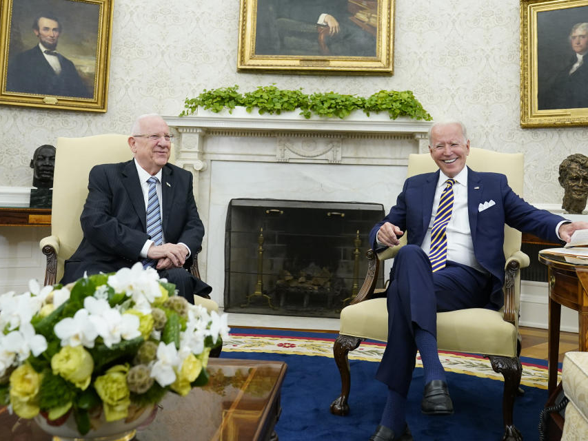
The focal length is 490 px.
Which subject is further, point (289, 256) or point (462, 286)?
point (289, 256)

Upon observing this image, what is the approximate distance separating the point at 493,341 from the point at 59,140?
8.34ft

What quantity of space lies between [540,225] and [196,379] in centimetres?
196

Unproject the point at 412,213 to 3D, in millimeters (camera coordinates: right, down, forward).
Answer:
(647, -36, 2658)

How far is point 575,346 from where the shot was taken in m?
3.67

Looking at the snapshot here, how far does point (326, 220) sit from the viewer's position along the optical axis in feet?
15.5

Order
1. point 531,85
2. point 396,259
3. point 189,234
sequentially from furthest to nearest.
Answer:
point 531,85
point 189,234
point 396,259

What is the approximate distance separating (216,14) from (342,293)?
3018 mm

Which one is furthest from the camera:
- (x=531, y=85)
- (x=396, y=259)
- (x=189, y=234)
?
(x=531, y=85)

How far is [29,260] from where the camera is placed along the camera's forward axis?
465cm

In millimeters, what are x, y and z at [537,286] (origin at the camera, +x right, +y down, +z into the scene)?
(2170, 587, 4340)

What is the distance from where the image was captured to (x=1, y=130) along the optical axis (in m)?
4.60

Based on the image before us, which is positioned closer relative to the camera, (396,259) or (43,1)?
(396,259)

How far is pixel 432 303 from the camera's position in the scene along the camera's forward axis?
2.01 meters

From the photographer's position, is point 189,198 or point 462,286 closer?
point 462,286

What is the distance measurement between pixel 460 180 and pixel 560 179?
1.93 metres

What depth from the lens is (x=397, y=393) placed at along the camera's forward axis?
1.94 metres

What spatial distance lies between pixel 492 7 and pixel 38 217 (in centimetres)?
451

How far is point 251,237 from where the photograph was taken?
4.88 metres

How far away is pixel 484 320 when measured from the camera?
2.04 metres

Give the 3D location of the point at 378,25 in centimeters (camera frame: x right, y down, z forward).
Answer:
(81, -187, 466)

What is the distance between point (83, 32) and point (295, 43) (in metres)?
2.05

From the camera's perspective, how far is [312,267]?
478 cm
